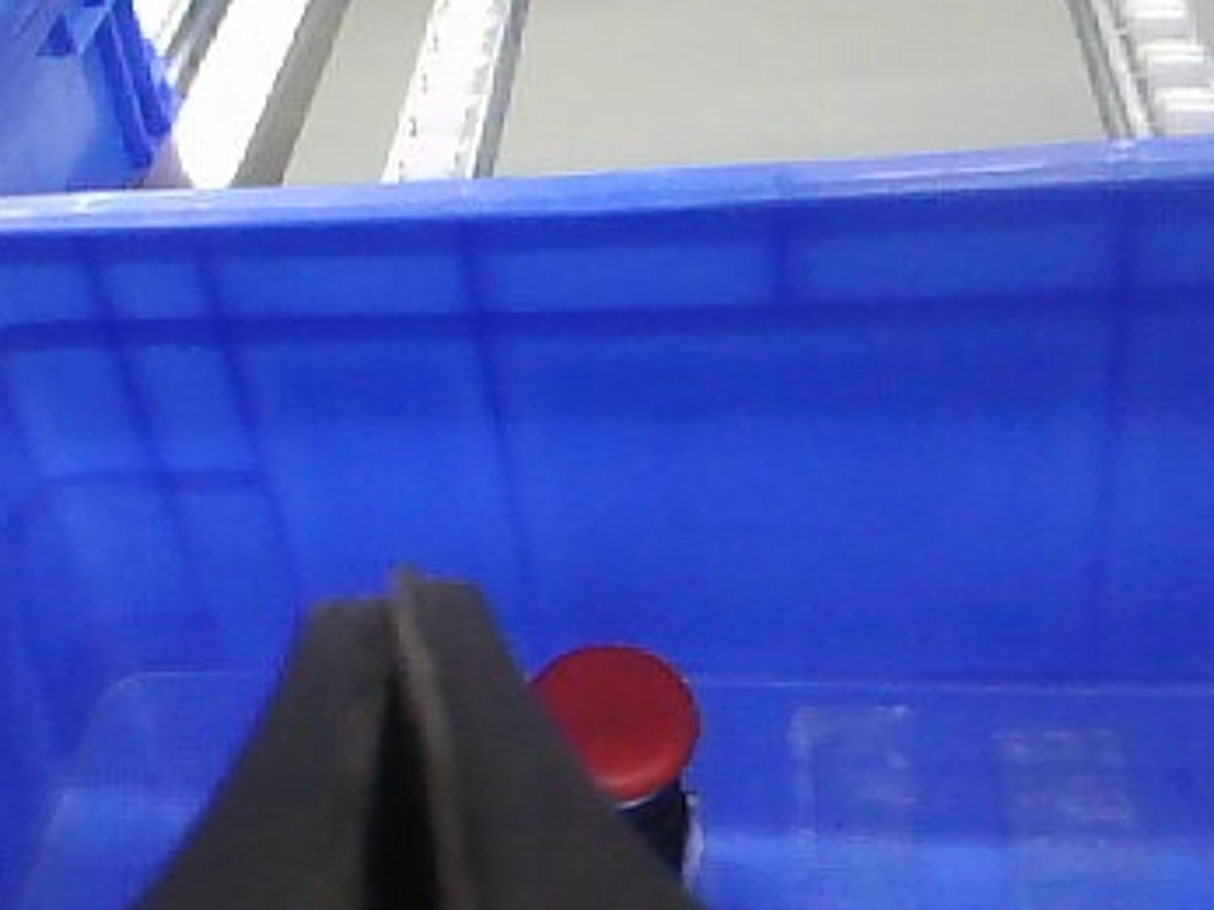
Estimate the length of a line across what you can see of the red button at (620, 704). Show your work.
True size ≈ 3.5 cm
Opposite edges: (582, 649), (673, 778)
Apparent size = √((673 − 582)² + (778 − 649)²) = 158 px
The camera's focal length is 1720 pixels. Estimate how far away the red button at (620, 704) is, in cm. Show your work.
Depth = focal length × true size ÷ apparent size = 1720 × 3.5 ÷ 158 = 38.1 cm
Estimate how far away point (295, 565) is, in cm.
46.8
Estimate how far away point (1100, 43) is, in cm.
74.2
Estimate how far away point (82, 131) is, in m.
0.673
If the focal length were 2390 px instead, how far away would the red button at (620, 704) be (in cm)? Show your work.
Depth = focal length × true size ÷ apparent size = 2390 × 3.5 ÷ 158 = 52.9 cm
